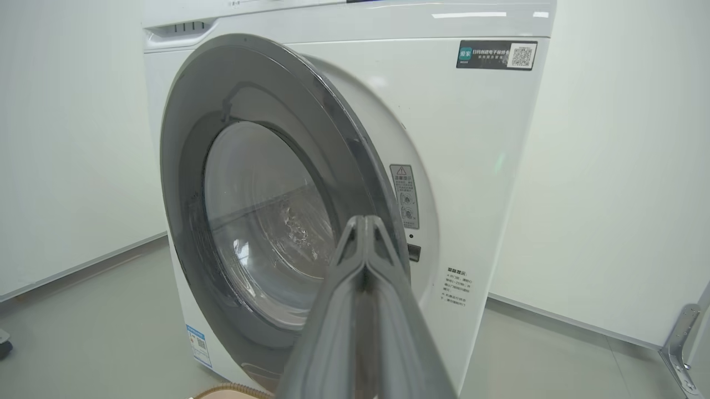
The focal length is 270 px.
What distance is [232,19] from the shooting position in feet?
1.051

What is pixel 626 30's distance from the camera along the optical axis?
0.544 meters

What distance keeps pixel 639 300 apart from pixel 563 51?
0.679 m

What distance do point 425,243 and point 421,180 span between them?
0.077 m

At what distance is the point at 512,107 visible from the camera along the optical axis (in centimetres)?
23.3

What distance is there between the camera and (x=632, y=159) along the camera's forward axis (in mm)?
612

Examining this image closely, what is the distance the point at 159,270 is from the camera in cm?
98.5

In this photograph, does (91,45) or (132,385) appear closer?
(132,385)

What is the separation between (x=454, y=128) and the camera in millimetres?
259

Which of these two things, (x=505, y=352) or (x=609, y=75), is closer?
(x=609, y=75)

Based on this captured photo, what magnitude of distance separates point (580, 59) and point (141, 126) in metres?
1.271

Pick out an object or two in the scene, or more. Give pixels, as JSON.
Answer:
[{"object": "door", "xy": [188, 165]}]

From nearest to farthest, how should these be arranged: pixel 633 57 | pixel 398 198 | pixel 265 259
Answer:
1. pixel 398 198
2. pixel 265 259
3. pixel 633 57

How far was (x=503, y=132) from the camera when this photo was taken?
24.2 cm

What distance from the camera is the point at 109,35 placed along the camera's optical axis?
2.436ft

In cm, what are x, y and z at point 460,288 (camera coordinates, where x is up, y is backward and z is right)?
(-9.9, -30.1, 11.8)

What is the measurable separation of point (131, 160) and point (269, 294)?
0.796 m

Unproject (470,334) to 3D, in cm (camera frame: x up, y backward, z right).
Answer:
(-15.7, -31.2, 13.4)
